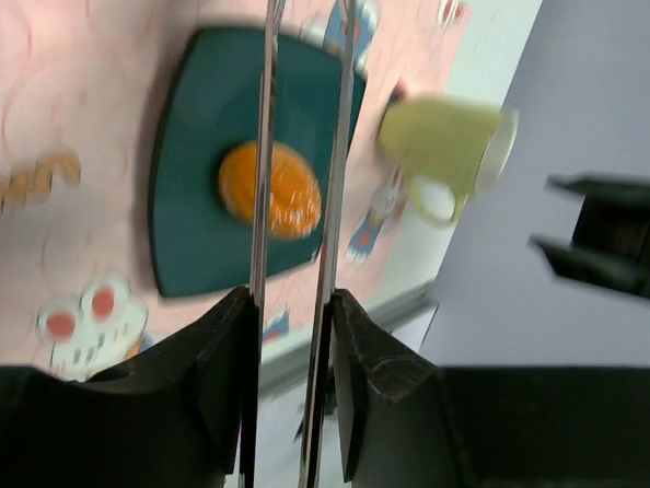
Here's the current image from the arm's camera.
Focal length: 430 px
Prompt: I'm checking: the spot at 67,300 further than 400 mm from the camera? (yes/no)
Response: no

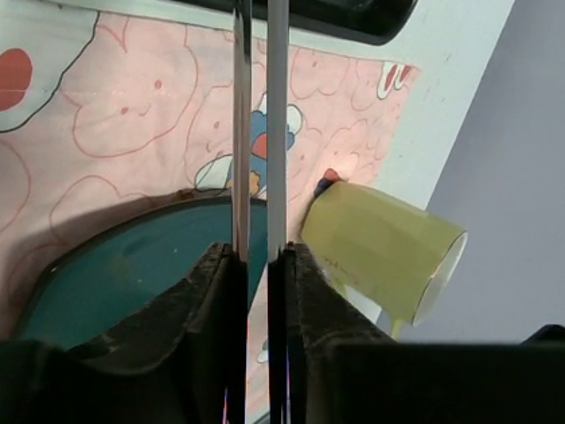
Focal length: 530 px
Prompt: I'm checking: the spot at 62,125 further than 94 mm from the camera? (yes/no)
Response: yes

